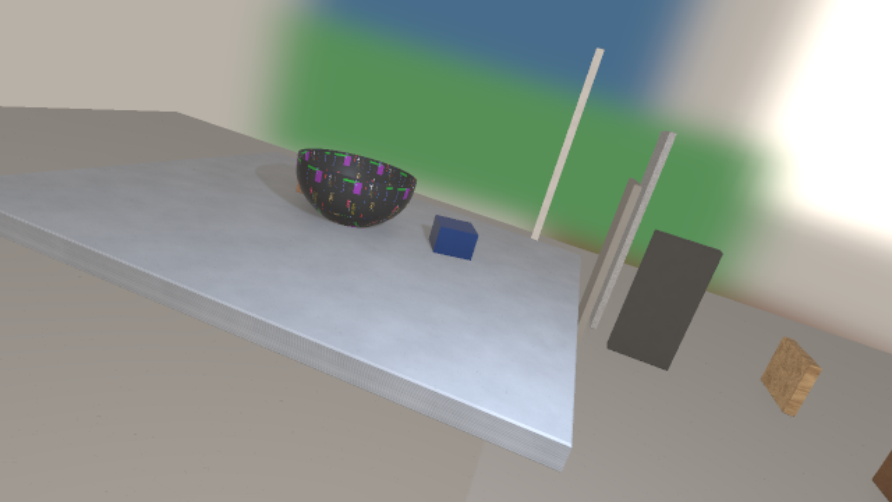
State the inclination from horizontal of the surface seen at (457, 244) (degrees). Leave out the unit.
90
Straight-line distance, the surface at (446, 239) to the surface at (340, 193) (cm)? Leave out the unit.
17.6
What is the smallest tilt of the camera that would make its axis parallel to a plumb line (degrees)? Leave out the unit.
72
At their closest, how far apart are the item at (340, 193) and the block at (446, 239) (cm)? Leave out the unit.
4.8
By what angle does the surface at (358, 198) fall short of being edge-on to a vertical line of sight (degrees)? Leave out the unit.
13
